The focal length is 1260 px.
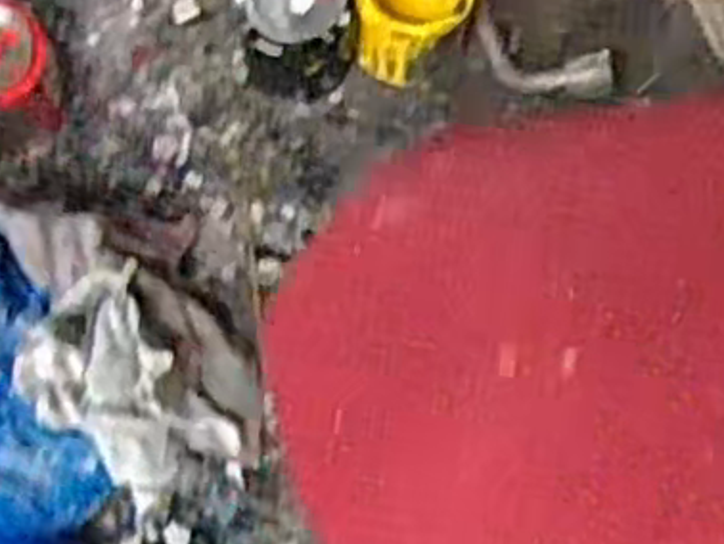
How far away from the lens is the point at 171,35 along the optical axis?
83.4cm

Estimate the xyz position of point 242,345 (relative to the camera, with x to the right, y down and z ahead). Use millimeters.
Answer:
(-72, 44, 757)

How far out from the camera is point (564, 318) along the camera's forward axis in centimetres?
36.4

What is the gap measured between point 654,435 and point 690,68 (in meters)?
0.529

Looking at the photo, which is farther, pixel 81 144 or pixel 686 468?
pixel 81 144

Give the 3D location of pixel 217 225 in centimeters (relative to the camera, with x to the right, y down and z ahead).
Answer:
(-9.1, -3.0, 79.6)

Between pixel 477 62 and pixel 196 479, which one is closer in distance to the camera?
pixel 196 479

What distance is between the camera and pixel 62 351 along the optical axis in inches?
26.68

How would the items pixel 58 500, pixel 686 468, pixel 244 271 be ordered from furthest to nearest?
pixel 244 271
pixel 58 500
pixel 686 468

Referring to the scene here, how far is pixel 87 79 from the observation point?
2.677 ft

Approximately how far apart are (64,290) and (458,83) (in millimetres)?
289

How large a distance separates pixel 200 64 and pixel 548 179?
50.3 centimetres

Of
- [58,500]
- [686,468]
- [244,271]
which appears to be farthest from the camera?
[244,271]

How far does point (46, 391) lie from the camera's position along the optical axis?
2.241 feet

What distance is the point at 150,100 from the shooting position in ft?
2.690

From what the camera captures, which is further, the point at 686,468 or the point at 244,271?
the point at 244,271

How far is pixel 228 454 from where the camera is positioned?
2.422ft

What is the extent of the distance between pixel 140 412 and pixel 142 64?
25.4 centimetres

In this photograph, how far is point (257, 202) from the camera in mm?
803

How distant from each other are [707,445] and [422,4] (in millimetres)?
542

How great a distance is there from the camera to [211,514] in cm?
73.7

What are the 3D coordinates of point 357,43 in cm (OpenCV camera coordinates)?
(-0.3, -14.7, 80.3)

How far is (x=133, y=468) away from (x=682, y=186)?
40.8 centimetres
